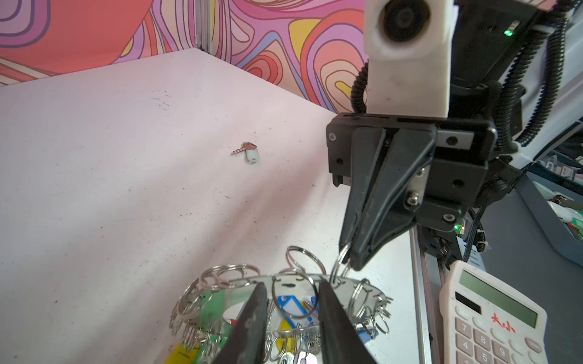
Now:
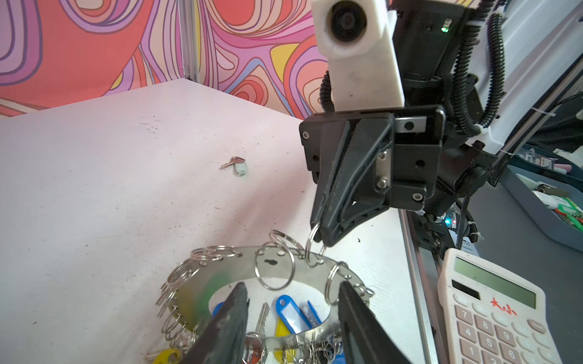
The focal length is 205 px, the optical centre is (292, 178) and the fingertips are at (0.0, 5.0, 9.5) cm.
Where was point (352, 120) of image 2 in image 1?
[389, 129]
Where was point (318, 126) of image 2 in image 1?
[349, 129]
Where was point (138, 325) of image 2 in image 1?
[152, 311]
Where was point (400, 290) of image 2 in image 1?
[402, 295]
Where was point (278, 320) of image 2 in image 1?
[282, 316]
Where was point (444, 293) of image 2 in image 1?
[446, 304]
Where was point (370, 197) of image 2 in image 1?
[398, 213]
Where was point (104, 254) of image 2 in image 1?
[118, 238]
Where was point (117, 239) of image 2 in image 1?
[131, 223]
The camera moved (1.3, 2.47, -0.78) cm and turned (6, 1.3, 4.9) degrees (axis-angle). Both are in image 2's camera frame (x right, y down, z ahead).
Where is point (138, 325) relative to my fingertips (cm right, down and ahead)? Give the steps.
Same point in image 1: (152, 311)
Lens distortion: small
Without the rotation = (152, 311) rotated by (-6, -1.3, -4.9) degrees = (147, 360)
Disparity in y = 360 - 325 = 35 px
Pixels from centre = 360 - 178 = 182 px
Depth = (focal length * move down - pixels from centre * move ahead) / disparity = (205 * 2.47 - 182 * (-0.78)) / 35 = (506.35 - (-141.96)) / 35 = 648.31 / 35 = 18.5 cm
Right of the camera ~ -14.0 cm
Down from the camera ~ 12.5 cm
From the fingertips = (right, down, depth) - fingertips = (-14.0, 12.5, 18.5) - (0.0, 5.0, 9.5) = (-14.0, 7.5, 9.0) cm
Would closing now pinch that exact spot? no
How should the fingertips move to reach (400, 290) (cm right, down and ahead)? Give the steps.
Same point in image 1: (402, 295)
Lens distortion: small
Without the rotation = (402, 295) rotated by (-6, -1.3, -4.9) degrees = (414, 313)
Disparity in y = 313 - 290 = 23 px
Pixels from centre = 313 - 178 = 135 px
Depth = (focal length * move down - pixels from centre * move ahead) / disparity = (205 * 2.47 - 135 * (-0.78)) / 23 = (506.35 - (-105.3)) / 23 = 611.65 / 23 = 26.6 cm
Right of the camera ~ 14.1 cm
Down from the camera ~ 13.6 cm
From the fingertips = (right, down, depth) - fingertips = (14.1, 13.6, 26.6) - (0.0, 5.0, 9.5) = (14.1, 8.6, 17.1) cm
Would closing now pinch that exact spot? no
